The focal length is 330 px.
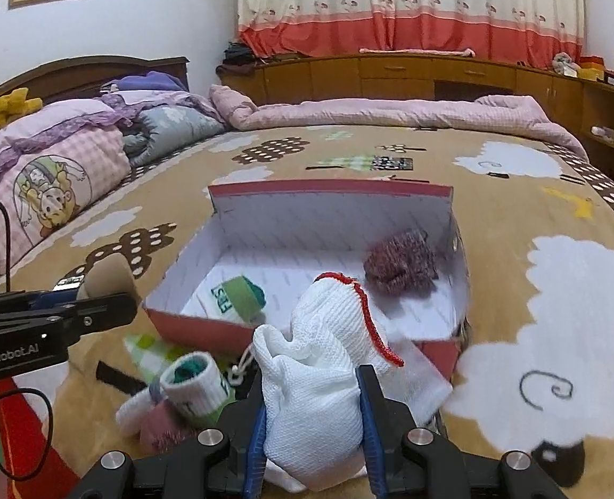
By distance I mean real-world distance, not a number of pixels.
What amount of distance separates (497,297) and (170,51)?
246.1 centimetres

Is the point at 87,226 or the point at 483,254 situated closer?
the point at 483,254

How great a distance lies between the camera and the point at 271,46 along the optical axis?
2408mm

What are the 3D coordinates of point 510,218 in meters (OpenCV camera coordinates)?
(0.301, -0.055, 0.419)

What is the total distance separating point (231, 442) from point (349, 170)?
64.8cm

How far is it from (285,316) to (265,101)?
8.423 feet

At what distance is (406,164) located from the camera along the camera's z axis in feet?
2.209

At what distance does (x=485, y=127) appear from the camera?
36.70 inches

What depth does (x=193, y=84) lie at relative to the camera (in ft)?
7.181

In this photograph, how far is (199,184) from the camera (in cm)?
77.1

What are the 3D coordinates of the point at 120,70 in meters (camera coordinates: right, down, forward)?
(-1.094, -1.099, 1.501)

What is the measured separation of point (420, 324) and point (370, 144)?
27.06 inches

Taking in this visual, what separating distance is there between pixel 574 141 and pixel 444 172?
2.491 ft

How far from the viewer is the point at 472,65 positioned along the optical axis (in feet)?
6.053

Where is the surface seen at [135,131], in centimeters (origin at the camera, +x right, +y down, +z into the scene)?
(-64.9, -46.7, 107.5)

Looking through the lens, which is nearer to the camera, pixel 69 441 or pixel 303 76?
pixel 69 441

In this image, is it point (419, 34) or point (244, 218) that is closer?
point (244, 218)

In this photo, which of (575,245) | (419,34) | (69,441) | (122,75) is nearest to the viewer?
(69,441)

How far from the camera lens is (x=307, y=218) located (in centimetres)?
37.0

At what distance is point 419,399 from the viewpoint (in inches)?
6.75

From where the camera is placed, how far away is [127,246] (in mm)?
519

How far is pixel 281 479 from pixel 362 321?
124 mm

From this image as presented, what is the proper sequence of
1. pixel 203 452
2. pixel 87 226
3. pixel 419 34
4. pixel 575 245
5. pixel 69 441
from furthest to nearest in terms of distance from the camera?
pixel 419 34 > pixel 87 226 > pixel 575 245 > pixel 69 441 > pixel 203 452
